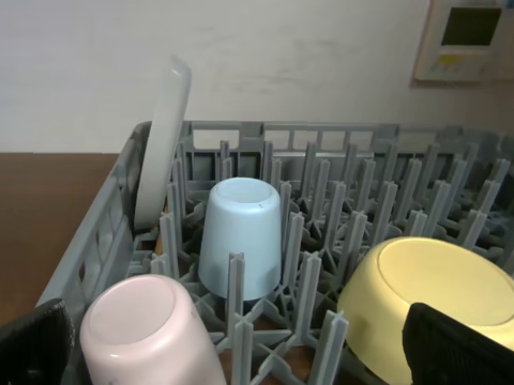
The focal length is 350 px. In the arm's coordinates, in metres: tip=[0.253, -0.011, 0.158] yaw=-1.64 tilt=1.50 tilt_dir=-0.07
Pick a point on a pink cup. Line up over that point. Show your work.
Pink cup: pixel (148, 330)
Where the gripper would land: below the image
Gap right in the image: about -0.041 m
Gap up in the image: about 0.048 m
Image right, in the arm's axes = (cos(yaw), sin(yaw)) = (cos(-1.64), sin(-1.64)) = (-0.069, -0.998)
Image up, in the arm's axes = (-sin(yaw), cos(yaw)) = (0.998, -0.069)
Move = gap right * image right + gap up * image up = -0.041 * (-0.069, -0.998) + 0.048 * (0.998, -0.069) = (0.051, 0.038) m
Goal = tip + move = (0.253, -0.011) + (0.051, 0.038) = (0.304, 0.027) m
Length of the move = sqrt(0.051^2 + 0.038^2) = 0.064 m
Lined up already (within 0.02 m)? 0.064 >= 0.02, so no
